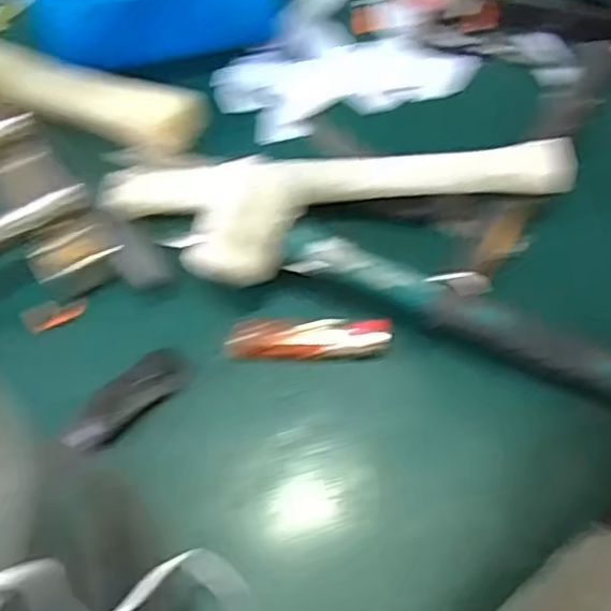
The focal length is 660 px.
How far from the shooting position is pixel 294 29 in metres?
0.586

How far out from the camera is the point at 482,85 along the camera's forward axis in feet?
1.696

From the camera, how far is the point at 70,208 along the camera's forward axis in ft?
1.449

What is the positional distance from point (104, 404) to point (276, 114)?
264mm

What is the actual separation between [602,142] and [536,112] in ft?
0.170

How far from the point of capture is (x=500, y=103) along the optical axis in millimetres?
495

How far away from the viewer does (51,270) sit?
16.74 inches

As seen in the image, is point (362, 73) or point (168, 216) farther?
point (362, 73)

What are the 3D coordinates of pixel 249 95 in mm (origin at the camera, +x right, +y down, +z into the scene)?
(-45, -170, 536)

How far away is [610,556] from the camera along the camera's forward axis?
96.4cm

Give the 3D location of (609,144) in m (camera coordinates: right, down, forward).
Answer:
(0.218, -0.115, 0.475)

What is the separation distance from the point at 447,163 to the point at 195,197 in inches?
6.61

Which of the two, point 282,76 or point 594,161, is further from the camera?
point 282,76

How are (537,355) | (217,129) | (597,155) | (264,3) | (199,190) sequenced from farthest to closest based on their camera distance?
(264,3), (217,129), (597,155), (199,190), (537,355)

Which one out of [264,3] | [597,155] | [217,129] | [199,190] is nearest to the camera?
[199,190]

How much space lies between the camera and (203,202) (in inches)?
16.71

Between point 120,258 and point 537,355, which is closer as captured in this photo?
point 537,355

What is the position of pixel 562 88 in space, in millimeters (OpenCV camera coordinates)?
(189, -160, 489)

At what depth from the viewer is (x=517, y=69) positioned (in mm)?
530

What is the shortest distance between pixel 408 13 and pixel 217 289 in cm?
31.2

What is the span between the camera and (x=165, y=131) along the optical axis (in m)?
0.498

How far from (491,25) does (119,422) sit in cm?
43.4

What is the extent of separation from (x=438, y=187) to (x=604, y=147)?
134mm
